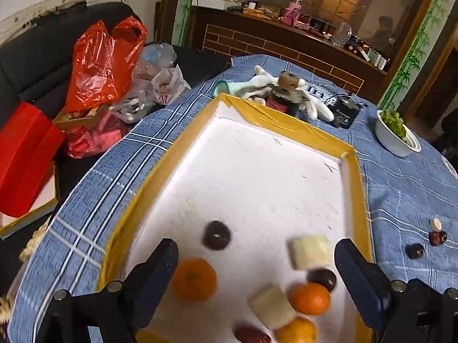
[request] If you measured straight from the orange citrus fruit at (194, 280) to the small dark round fruit at (218, 234) with a ruler, what would you get?
A. 0.107 metres B. 0.052 metres C. 0.025 metres
[reply] B. 0.052 metres
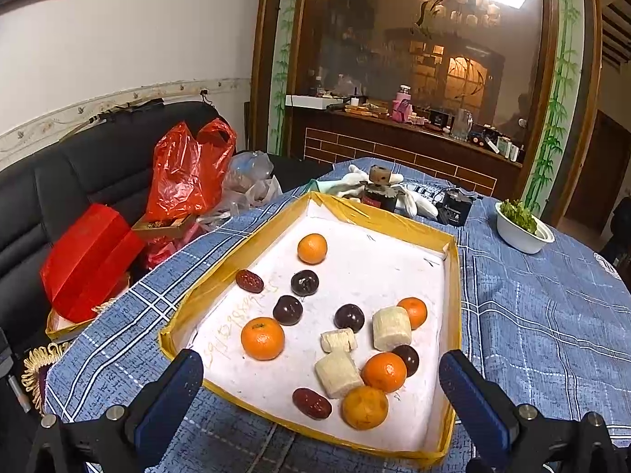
[request] If you measured straight from the tray at (382, 257) to the orange citrus fruit at (263, 338) with a ruler, what would you get?
A. 0.107 metres B. 0.214 metres C. 0.076 metres D. 0.151 metres
[reply] B. 0.214 metres
